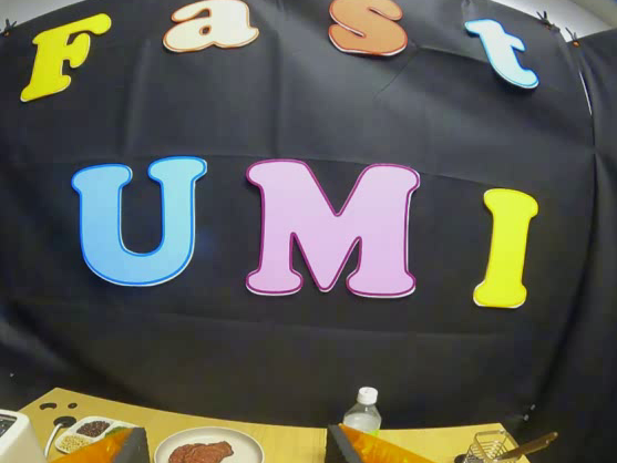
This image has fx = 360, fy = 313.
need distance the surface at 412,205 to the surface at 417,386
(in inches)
17.9 inches
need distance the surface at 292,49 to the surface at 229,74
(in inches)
6.6 inches
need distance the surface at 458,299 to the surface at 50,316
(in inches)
39.6 inches
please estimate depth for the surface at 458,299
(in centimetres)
74.2 centimetres
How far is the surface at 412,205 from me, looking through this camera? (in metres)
0.746 metres
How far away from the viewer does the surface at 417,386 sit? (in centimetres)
73.4 centimetres
